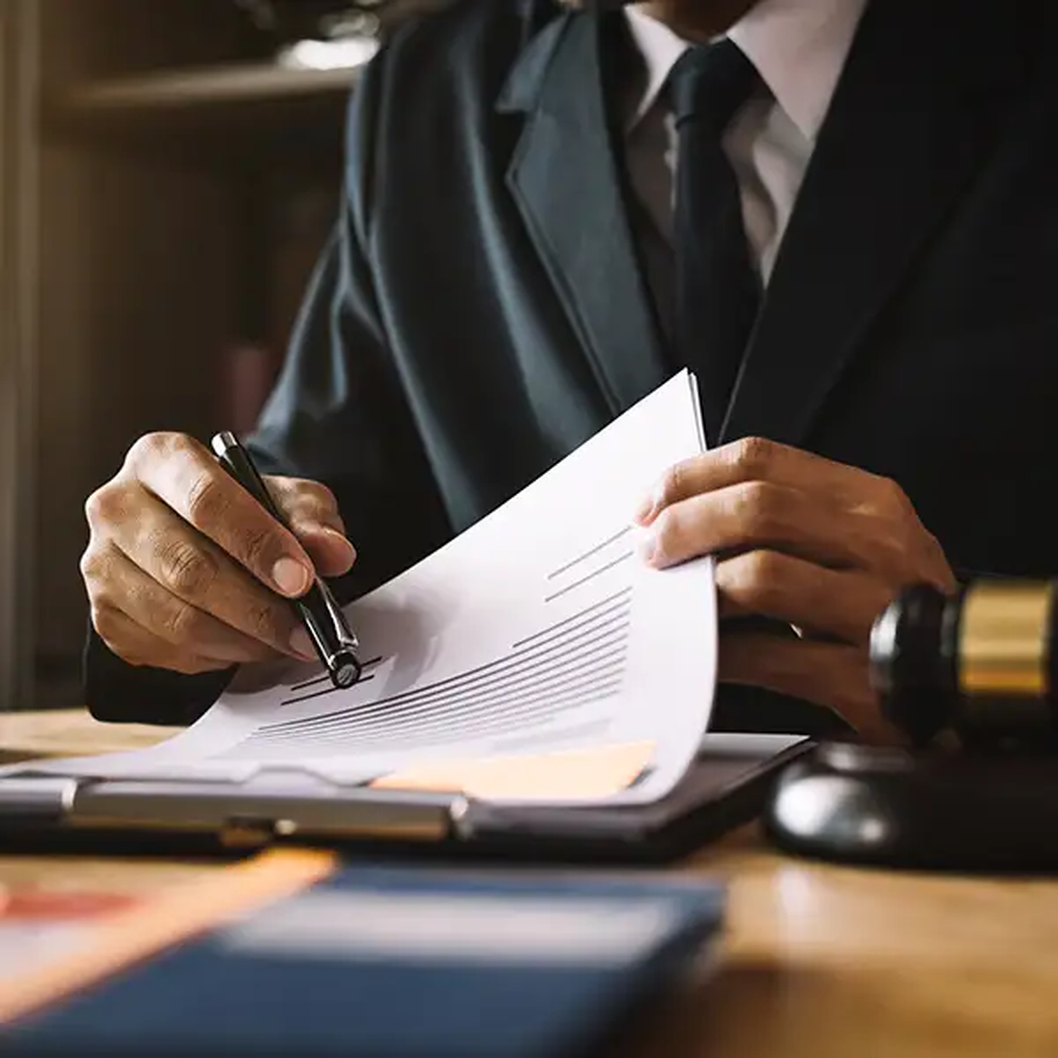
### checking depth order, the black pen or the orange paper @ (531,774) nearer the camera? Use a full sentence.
Of the black pen and the orange paper @ (531,774), the lower depth value goes to the orange paper.

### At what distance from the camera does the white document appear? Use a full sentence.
The distance between the lens and the white document is 93.5 cm.

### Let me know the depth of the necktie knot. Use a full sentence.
From where the picture was taken, the necktie knot is about 128.2 cm away.

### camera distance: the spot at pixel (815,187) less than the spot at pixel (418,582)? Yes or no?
no

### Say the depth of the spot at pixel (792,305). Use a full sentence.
The camera is separated from the spot at pixel (792,305) by 123.2 cm.

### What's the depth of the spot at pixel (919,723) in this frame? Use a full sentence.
The range from the camera to the spot at pixel (919,723) is 76.4 cm.

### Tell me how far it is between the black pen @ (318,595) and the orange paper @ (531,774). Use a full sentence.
The black pen @ (318,595) and the orange paper @ (531,774) are 21.9 cm apart.

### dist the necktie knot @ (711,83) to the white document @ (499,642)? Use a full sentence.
The real-world distance between the necktie knot @ (711,83) and the white document @ (499,642) is approximately 44.4 cm.

